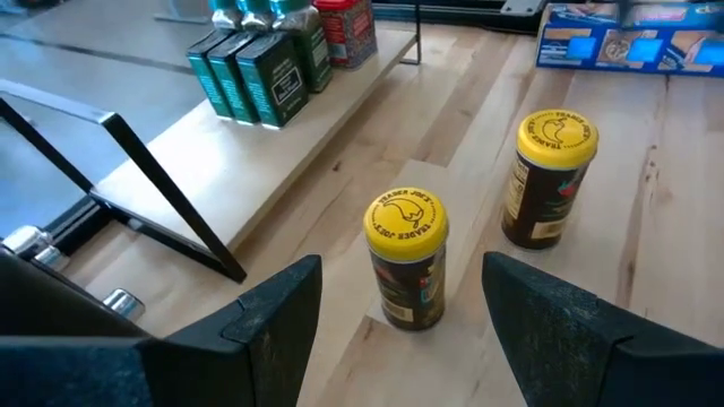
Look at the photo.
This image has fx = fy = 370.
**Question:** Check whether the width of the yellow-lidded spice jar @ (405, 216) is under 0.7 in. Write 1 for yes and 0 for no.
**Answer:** 0

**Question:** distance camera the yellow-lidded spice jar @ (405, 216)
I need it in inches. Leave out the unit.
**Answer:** 8.2

